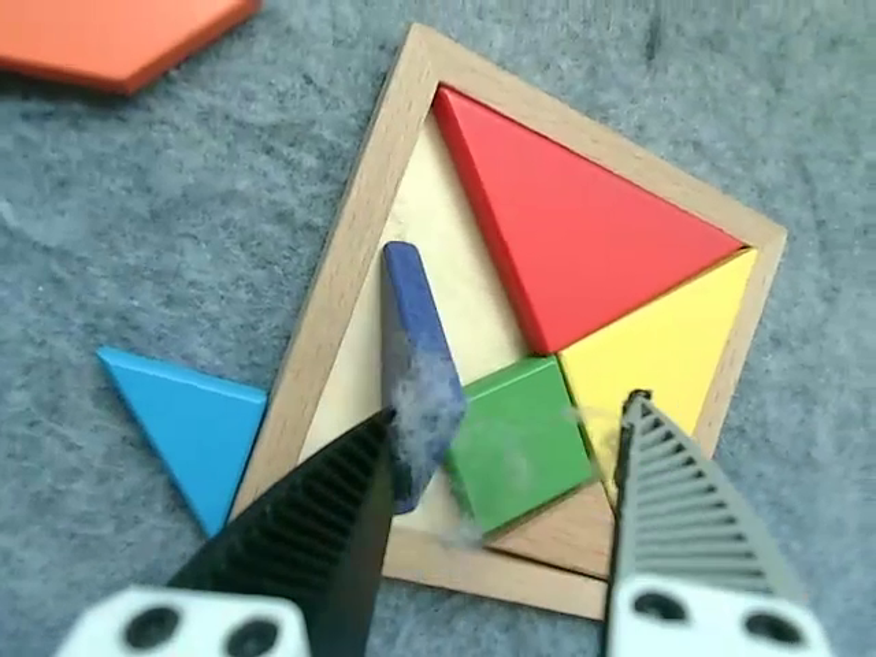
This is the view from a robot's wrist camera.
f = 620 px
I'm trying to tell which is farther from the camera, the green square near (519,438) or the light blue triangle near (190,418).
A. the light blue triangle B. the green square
B.
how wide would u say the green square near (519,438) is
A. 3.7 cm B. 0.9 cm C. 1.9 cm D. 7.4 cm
A.
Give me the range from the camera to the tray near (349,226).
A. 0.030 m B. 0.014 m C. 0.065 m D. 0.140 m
D.
